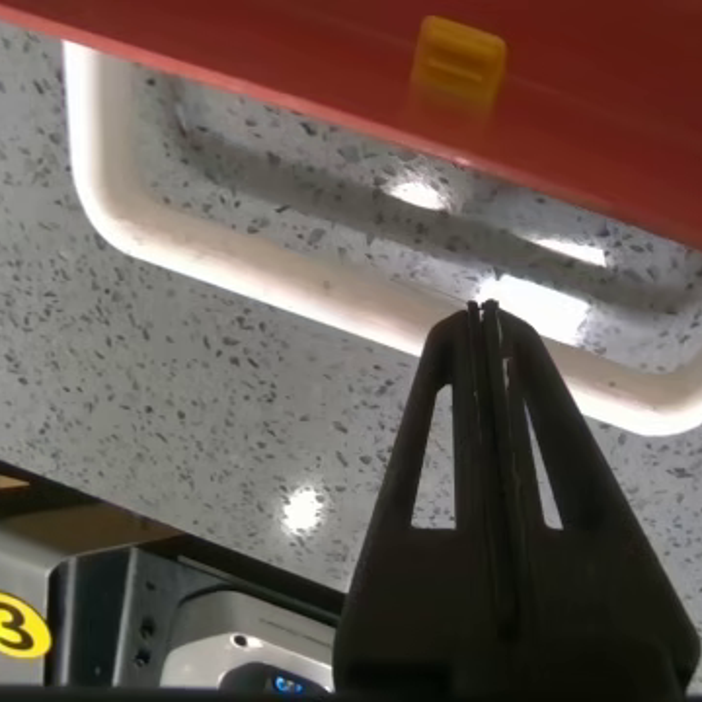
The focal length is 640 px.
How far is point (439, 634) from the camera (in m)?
0.07
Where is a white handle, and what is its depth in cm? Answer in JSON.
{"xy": [658, 402], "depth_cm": 14.1}
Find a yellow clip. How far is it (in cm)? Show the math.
Pixel: (459, 59)
Edges: (416, 51), (501, 74)
Span in the image = sqrt((501 - 416)^2 + (74 - 51)^2) = 88 px
True span ≈ 1.5 cm
Depth = focal length * true span / span in the image = 640 * 1.5 / 88 = 10.9 cm
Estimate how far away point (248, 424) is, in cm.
21.1
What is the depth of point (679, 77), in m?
0.14
